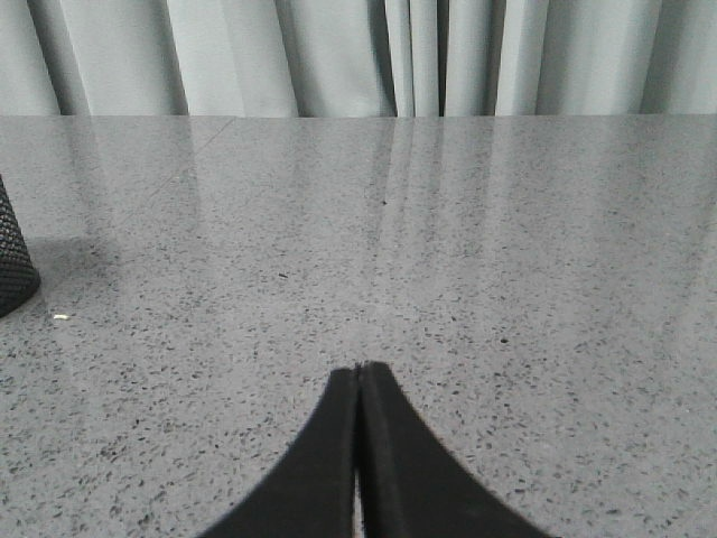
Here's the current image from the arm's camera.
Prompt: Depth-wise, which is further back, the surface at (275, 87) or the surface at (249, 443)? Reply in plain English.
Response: Between the surface at (275, 87) and the surface at (249, 443), the object deeper in the scene is the surface at (275, 87).

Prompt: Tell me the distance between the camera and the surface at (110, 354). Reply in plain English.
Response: The surface at (110, 354) is at a depth of 24.9 cm.

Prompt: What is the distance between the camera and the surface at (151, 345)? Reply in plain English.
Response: From the look of it, the surface at (151, 345) is 25.4 cm from the camera.

